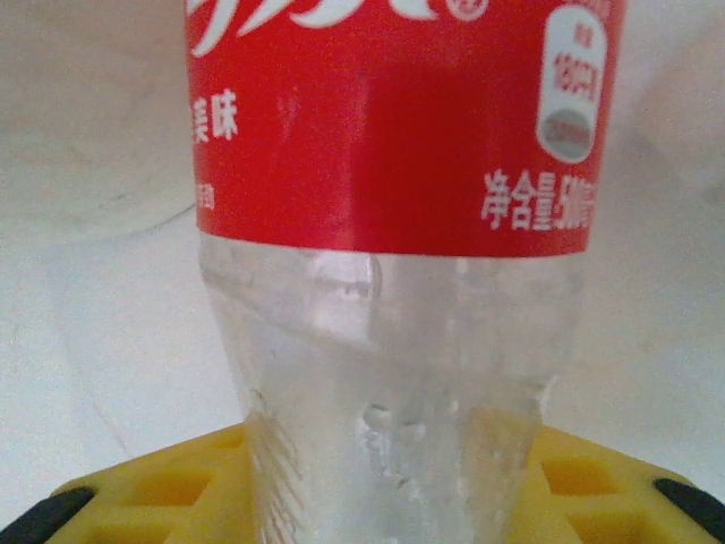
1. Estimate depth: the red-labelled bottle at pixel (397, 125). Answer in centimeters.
Around 5.3 centimeters.
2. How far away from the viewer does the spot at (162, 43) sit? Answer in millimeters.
Around 78 millimeters.
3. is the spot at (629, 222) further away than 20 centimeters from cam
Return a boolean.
False
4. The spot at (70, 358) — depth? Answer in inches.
Around 7.8 inches.
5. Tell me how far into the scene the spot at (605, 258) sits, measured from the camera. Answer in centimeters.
Around 9.9 centimeters.
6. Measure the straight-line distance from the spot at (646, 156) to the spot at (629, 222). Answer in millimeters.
Around 14 millimeters.
